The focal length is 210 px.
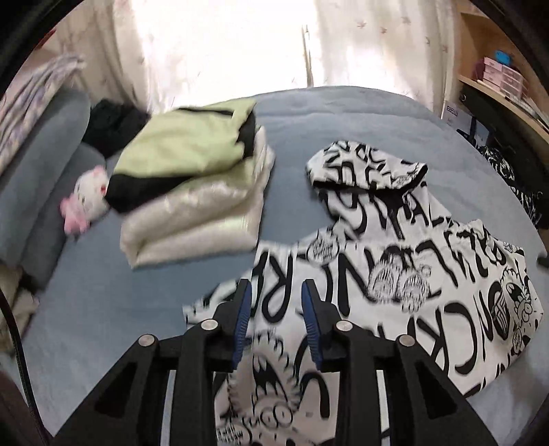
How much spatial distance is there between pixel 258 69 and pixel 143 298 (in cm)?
107.2

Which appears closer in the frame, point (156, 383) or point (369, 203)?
point (156, 383)

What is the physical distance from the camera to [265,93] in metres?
0.919

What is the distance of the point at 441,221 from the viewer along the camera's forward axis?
0.317 metres

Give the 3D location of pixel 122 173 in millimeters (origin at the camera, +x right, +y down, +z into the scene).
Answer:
(-250, -98, 276)

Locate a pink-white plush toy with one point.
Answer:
(85, 199)

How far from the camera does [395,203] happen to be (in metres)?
0.346

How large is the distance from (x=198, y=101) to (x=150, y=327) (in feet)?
3.571

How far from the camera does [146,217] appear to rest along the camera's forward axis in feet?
0.982

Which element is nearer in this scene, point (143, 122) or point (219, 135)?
point (219, 135)

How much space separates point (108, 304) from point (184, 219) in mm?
250

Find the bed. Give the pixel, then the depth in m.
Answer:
[360,113], 0.649 m

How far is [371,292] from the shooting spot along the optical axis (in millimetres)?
270

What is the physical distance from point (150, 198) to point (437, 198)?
0.568 meters

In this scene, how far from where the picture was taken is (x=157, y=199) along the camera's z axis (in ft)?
0.961

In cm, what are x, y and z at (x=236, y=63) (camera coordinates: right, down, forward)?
(-18.5, -83.2, 79.3)

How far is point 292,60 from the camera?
792 mm

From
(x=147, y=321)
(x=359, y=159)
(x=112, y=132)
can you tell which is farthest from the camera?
(x=112, y=132)

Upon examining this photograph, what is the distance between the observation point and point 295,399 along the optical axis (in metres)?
0.191
